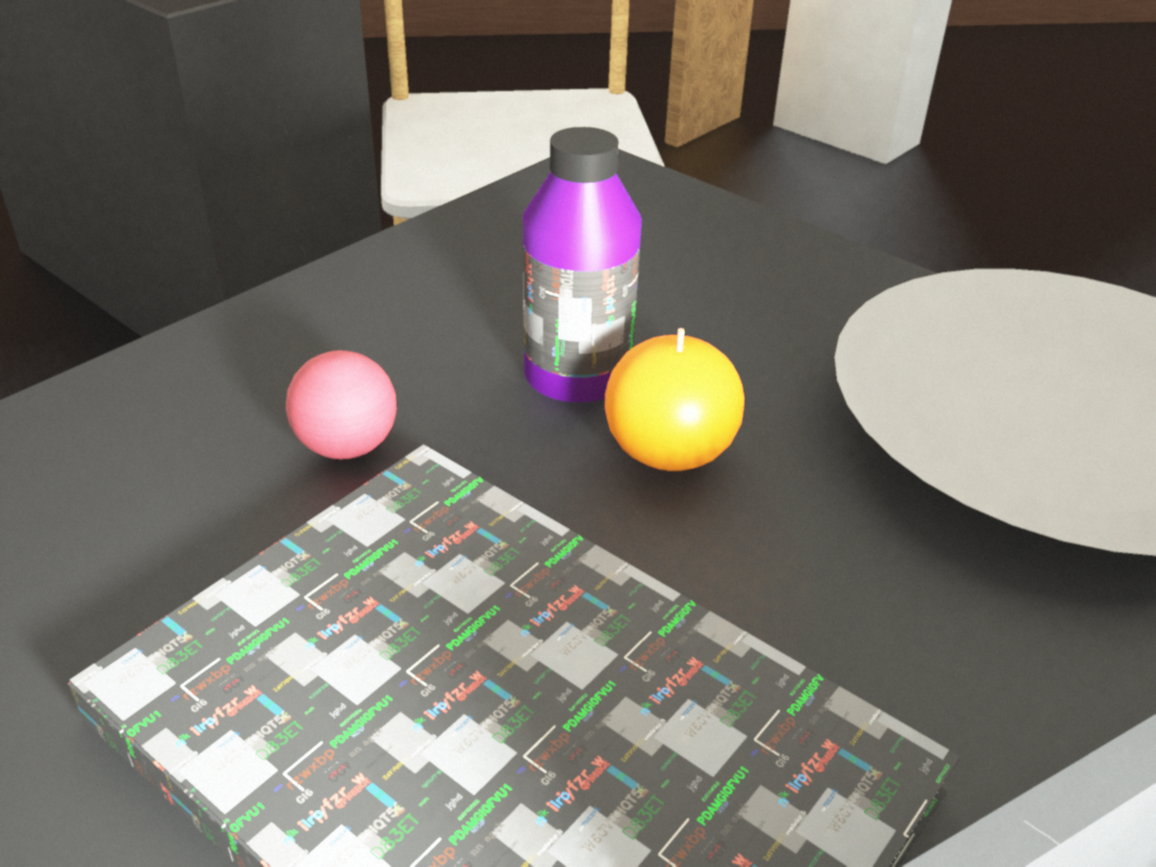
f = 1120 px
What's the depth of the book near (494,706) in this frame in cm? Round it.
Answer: Roughly 37 cm
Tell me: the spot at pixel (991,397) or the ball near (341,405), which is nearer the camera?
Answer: The ball near (341,405)
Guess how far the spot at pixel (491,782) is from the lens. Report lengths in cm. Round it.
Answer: Roughly 35 cm
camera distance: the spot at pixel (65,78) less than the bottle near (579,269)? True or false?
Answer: False
